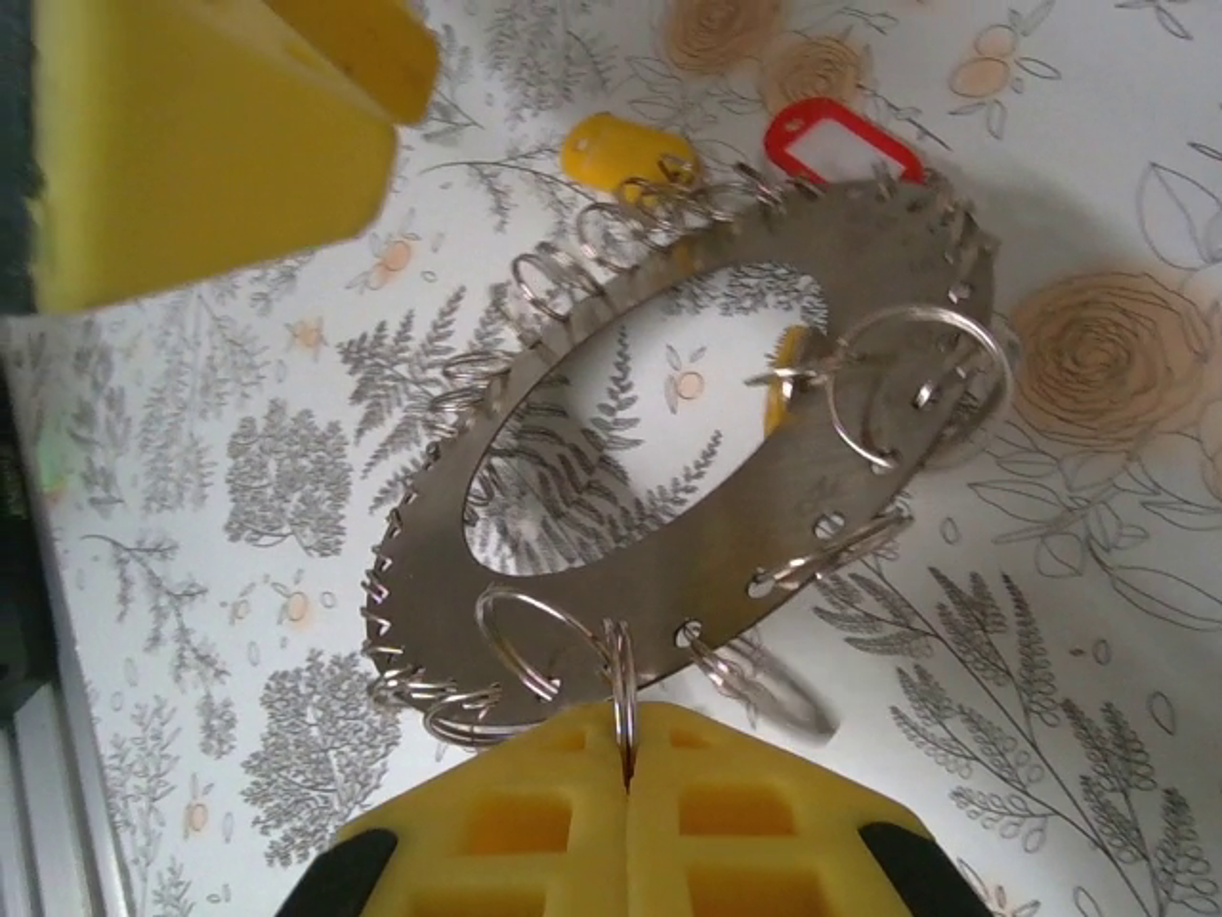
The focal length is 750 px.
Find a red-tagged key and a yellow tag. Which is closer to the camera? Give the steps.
Red-tagged key: at (821, 142), depth: about 19.5 cm
Yellow tag: at (608, 151), depth: about 21.6 cm
Comparison: 19.5 < 21.6
Closer to the camera: red-tagged key
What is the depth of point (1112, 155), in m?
0.16
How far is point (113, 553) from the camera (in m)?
0.29
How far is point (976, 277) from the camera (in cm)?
11.3
